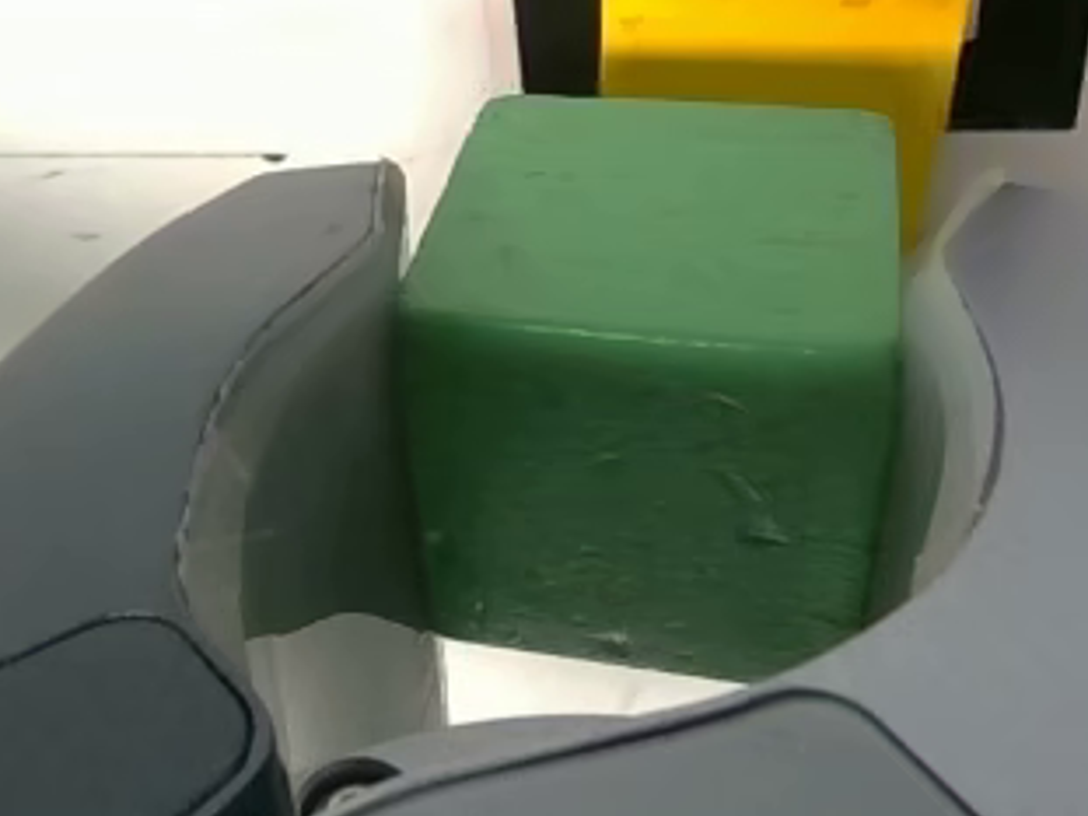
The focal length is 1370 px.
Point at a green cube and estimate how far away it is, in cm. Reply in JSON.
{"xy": [648, 306], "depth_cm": 10.6}
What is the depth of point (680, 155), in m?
0.122
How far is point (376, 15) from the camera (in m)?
0.256
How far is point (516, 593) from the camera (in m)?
0.121
